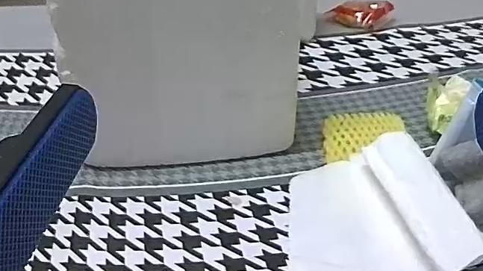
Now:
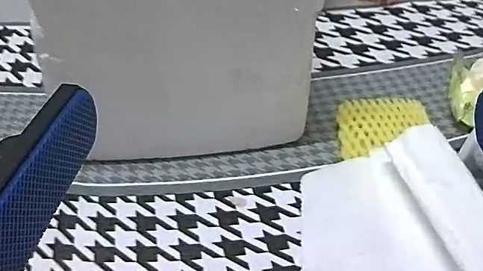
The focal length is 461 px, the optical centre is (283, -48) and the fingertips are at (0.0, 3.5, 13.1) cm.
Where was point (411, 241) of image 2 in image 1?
[385, 232]
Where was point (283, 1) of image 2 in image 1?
[268, 27]
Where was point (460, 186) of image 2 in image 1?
[427, 184]
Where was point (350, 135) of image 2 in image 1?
[334, 144]
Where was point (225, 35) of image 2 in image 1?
[219, 56]
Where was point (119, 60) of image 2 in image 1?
[125, 79]
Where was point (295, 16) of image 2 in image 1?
[280, 40]
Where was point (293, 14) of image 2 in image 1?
[278, 38]
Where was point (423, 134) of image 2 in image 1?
[396, 141]
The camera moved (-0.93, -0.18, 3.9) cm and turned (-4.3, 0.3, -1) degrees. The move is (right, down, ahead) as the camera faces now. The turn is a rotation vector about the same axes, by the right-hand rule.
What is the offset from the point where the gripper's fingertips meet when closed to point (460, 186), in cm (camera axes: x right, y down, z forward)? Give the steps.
Match in image 1: (427, 184)
Lens distortion: too large to triangulate
Depth by eye ≈ 18.3 cm
Right of the camera ≈ 8.2 cm
Down from the camera ≈ 10.9 cm
Offset = (right, down, depth) − fingertips = (8.2, 10.9, 18.3) − (0.0, 3.5, 13.1) = (8.2, 7.4, 5.2) cm
Between the fingers? no
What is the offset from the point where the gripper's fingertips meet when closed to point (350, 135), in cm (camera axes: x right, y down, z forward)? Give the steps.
Match in image 1: (334, 144)
Lens distortion: too large to triangulate
Depth by eye ≈ 25.2 cm
Right of the camera ≈ 3.9 cm
Down from the camera ≈ 10.7 cm
Offset = (right, down, depth) − fingertips = (3.9, 10.7, 25.2) − (0.0, 3.5, 13.1) = (3.9, 7.2, 12.1) cm
Between the fingers? no
